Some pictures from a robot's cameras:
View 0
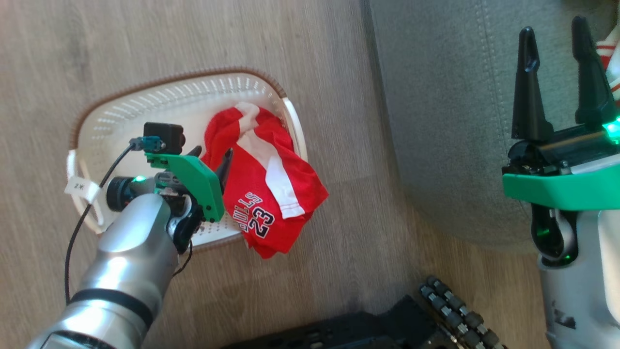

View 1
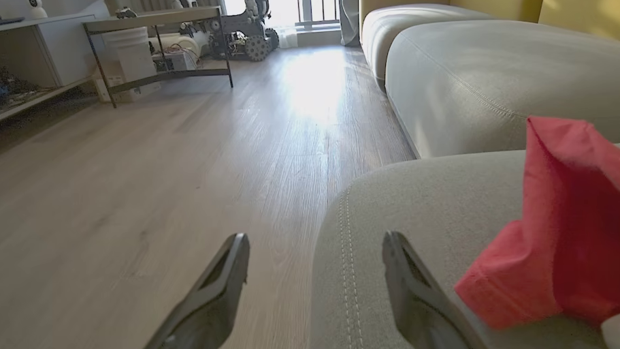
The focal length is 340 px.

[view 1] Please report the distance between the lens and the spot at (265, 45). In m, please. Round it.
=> Relative to the camera, the spot at (265, 45) sits at a depth of 2.97 m.
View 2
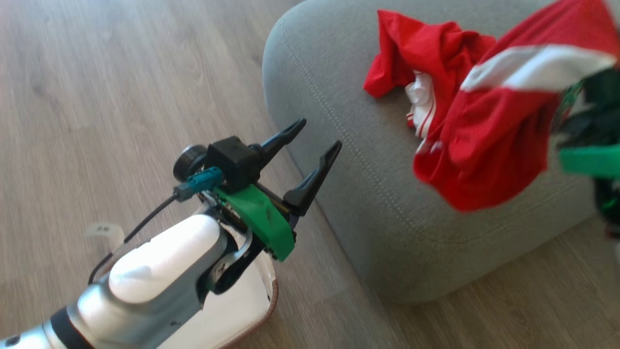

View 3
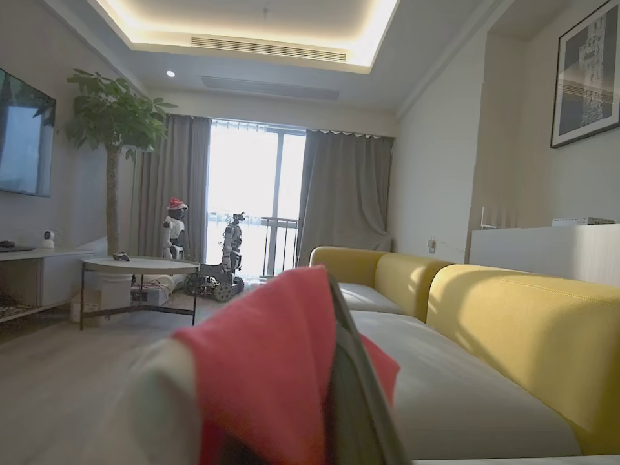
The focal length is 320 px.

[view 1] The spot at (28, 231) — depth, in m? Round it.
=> The spot at (28, 231) sits 0.94 m from the camera.
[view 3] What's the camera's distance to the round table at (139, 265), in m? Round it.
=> The z-distance from the camera to the round table at (139, 265) is 2.20 m.
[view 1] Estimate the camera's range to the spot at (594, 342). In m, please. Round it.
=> In camera coordinates, the spot at (594, 342) has a depth of 0.16 m.
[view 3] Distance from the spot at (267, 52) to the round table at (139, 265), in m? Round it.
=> The spot at (267, 52) lies at a distance from the round table at (139, 265) of about 2.36 m.
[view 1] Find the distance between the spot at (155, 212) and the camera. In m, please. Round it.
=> The scene depth at the spot at (155, 212) is 0.96 m.
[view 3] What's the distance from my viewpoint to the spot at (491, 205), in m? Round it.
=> The z-distance from the camera to the spot at (491, 205) is 1.95 m.
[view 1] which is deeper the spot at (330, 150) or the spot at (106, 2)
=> As for the spot at (330, 150) and the spot at (106, 2), the farther away is the spot at (106, 2).
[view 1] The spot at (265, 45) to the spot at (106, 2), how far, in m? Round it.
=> The spot at (265, 45) and the spot at (106, 2) sit about 1.19 m from each other.
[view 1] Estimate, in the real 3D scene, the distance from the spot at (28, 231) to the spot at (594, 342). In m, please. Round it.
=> The spot at (28, 231) and the spot at (594, 342) are 1.22 m apart.
